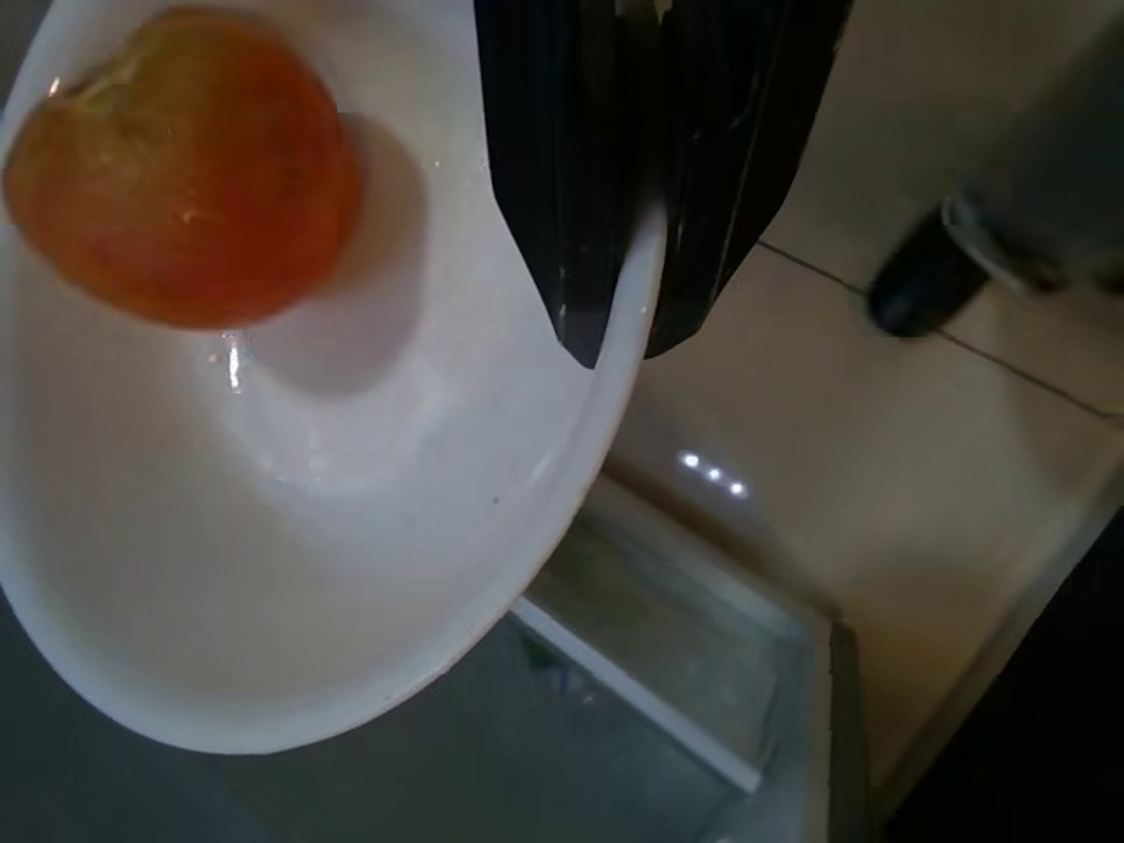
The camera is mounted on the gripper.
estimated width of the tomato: 5.6 cm
